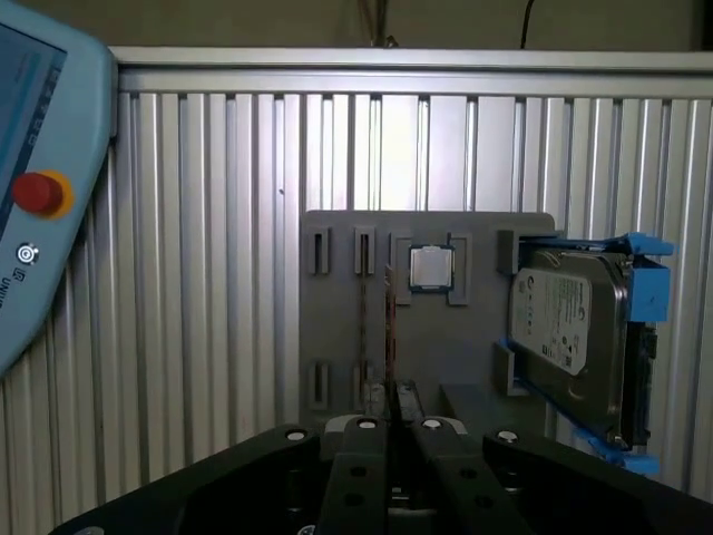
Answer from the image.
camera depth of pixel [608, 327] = 22.5 cm
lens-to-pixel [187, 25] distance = 109.8 cm
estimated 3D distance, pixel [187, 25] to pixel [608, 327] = 122.4 cm
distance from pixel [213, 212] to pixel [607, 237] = 33.0 cm
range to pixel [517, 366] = 33.9 cm
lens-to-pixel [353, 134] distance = 36.0 cm
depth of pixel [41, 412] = 38.1 cm
